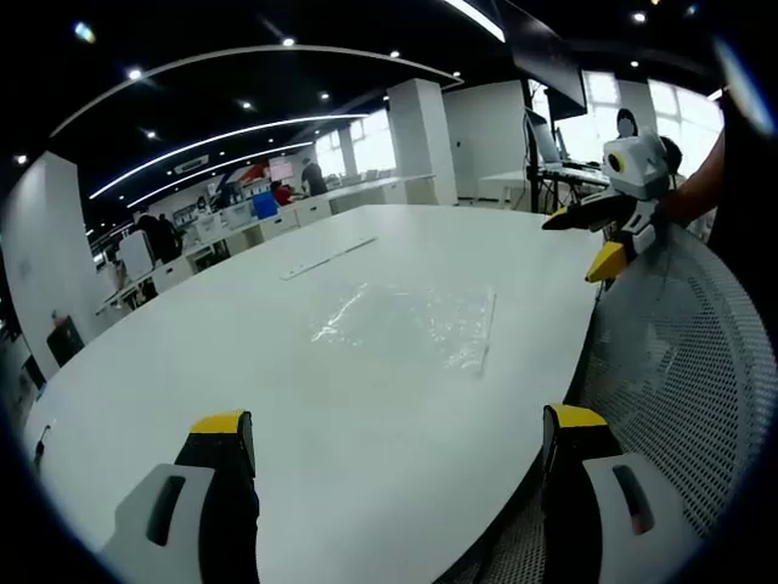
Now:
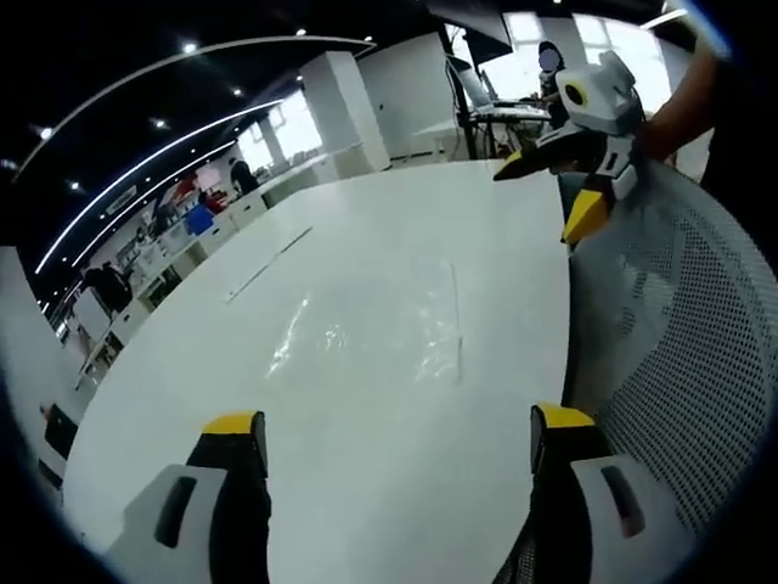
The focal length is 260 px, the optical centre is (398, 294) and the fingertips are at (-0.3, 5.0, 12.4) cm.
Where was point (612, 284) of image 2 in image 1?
[623, 322]
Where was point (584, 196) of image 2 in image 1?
[608, 246]
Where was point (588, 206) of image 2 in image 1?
[610, 253]
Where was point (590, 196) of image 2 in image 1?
[612, 246]
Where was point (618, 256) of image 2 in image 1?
[632, 300]
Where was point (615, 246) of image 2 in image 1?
[632, 292]
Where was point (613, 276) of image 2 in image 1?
[625, 316]
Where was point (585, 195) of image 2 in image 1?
[609, 245]
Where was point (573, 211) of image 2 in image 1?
[598, 257]
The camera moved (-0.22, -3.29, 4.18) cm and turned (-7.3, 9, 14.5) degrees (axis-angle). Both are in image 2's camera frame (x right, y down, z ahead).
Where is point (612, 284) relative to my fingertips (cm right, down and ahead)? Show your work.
In image 1: (623, 322)
Lens distortion: too large to triangulate
Estimated depth: about 19.2 cm
Right of the camera: about 21.1 cm
Down from the camera: about -1.1 cm
From the fingertips = (right, down, depth) - fingertips = (21.1, -1.1, 19.2) - (-0.3, 5.0, 12.4) = (21.4, -6.1, 6.8) cm
Is that point where the fingertips would close? no
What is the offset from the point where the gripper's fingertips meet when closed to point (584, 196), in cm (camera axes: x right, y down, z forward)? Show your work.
In image 1: (608, 246)
Lens distortion: too large to triangulate
Estimated depth: about 16.7 cm
Right of the camera: about 15.7 cm
Down from the camera: about -8.3 cm
From the fingertips = (right, down, depth) - fingertips = (15.7, -8.3, 16.7) - (-0.3, 5.0, 12.4) = (16.0, -13.3, 4.3) cm
Is that point where the fingertips would close? no
